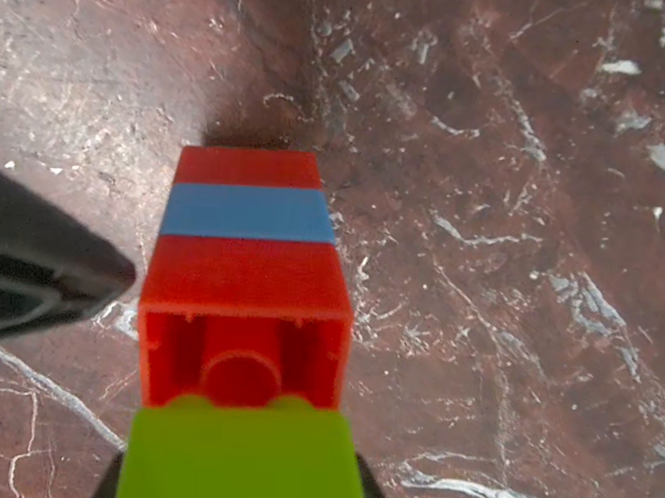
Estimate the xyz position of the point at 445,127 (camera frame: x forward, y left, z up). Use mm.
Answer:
(181, -34, 37)

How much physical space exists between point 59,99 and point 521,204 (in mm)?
154

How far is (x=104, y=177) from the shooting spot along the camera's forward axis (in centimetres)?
17.3

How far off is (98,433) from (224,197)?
0.163 metres

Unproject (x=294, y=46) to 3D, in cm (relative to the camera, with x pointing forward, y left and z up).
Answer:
(16.1, 1.2, 5.7)

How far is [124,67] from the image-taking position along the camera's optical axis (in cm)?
15.7

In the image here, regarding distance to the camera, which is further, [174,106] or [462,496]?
[462,496]

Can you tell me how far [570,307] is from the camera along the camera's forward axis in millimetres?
222

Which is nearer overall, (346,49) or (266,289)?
(266,289)

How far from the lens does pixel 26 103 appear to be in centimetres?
15.7

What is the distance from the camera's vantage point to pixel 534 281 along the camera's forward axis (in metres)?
0.215

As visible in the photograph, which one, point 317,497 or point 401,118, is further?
point 401,118

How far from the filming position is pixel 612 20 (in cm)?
17.1

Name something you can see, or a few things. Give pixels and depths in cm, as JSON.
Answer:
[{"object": "carrot", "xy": [245, 269], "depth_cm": 9.0}]

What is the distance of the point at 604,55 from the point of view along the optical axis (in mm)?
176

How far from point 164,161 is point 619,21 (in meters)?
0.141

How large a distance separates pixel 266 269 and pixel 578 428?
203 millimetres

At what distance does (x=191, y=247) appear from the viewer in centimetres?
9.3
